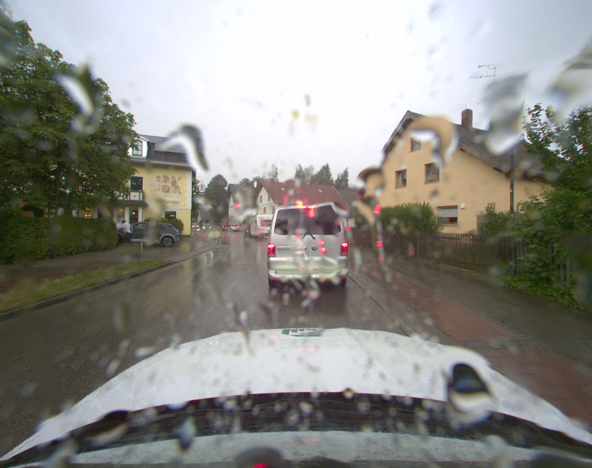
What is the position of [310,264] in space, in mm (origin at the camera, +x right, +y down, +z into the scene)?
(318, 637, 6048)

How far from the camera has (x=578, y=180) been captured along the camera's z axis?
4.99m

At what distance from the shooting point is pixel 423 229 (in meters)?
10.4

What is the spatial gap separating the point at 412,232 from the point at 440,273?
3.46 meters

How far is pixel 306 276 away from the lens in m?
6.00

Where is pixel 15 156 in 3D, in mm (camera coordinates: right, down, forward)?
(-11474, -3138, 11457)

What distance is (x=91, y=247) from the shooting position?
1408 cm

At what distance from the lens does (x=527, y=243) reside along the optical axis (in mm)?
5691

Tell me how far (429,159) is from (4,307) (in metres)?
18.7

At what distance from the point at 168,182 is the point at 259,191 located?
2838cm

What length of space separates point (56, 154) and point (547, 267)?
16.7 m

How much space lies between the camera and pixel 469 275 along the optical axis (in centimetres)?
732

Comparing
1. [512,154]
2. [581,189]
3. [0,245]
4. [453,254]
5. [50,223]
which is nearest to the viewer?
[581,189]

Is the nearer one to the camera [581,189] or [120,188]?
[581,189]

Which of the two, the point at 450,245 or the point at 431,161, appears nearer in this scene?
the point at 450,245

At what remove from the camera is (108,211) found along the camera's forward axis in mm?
24015

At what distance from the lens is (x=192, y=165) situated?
25.5m

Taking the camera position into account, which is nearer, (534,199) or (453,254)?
(534,199)

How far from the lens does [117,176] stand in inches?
499

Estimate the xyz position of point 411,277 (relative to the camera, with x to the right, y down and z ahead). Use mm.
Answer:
(3058, 1115, 7337)

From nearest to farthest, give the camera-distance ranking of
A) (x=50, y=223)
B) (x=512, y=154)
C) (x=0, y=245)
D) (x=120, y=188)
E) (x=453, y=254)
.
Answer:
(x=512, y=154) → (x=453, y=254) → (x=0, y=245) → (x=50, y=223) → (x=120, y=188)

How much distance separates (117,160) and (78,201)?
261 cm

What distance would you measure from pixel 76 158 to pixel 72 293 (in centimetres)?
642
